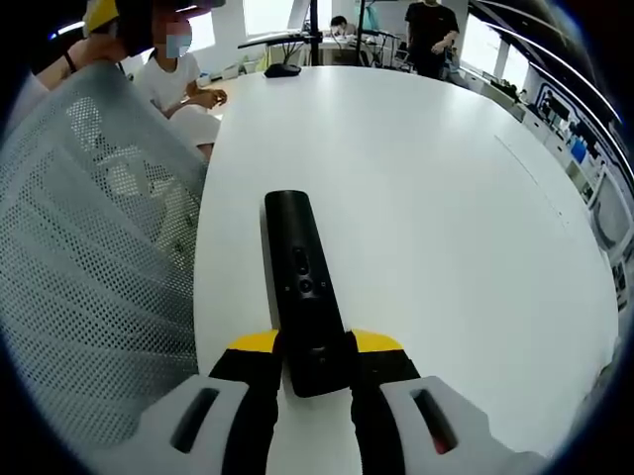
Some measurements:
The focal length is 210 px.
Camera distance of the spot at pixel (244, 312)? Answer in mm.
approx. 129 millimeters
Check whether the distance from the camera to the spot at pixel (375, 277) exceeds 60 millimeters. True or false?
true
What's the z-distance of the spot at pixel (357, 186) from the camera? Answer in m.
approx. 0.190 meters
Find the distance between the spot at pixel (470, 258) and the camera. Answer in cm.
approx. 14.7 centimeters
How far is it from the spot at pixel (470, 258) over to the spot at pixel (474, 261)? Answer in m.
approx. 0.005 meters
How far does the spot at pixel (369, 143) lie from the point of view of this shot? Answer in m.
approx. 0.231 meters
